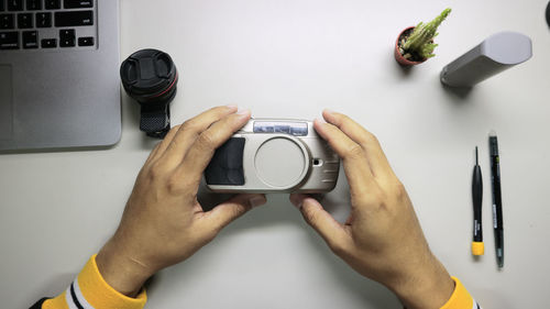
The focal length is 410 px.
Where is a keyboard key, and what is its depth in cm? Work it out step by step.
Location: (74, 18)
Endpoints: (55, 19), (92, 18)
Size in the image = sqrt((92 - 55)^2 + (19 - 18)^2) = 37 px
Real size ≈ 4.0 cm
Depth = focal length * real size / size in the image = 410 * 4.0 / 37 = 44.3 cm
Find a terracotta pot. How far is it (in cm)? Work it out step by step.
Location: (399, 54)
Endpoints: (399, 33), (406, 65)
Size in the image = sqrt((406 - 399)^2 + (65 - 33)^2) = 33 px
Real size ≈ 3.5 cm
Depth = focal length * real size / size in the image = 410 * 3.5 / 33 = 43.5 cm
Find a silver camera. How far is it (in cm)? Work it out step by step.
Location: (274, 159)
Endpoints: (208, 165), (337, 156)
Size in the image = sqrt((337 - 208)^2 + (165 - 156)^2) = 129 px
Real size ≈ 12.4 cm
Depth = focal length * real size / size in the image = 410 * 12.4 / 129 = 39.4 cm
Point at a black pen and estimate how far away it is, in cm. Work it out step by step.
Location: (496, 198)
Endpoints: (493, 131), (501, 267)
Size in the image = sqrt((501 - 493)^2 + (267 - 131)^2) = 136 px
Real size ≈ 14.7 cm
Depth = focal length * real size / size in the image = 410 * 14.7 / 136 = 44.3 cm
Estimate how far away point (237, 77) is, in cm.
45.2
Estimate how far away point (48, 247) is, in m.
0.449
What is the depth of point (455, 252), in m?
0.444
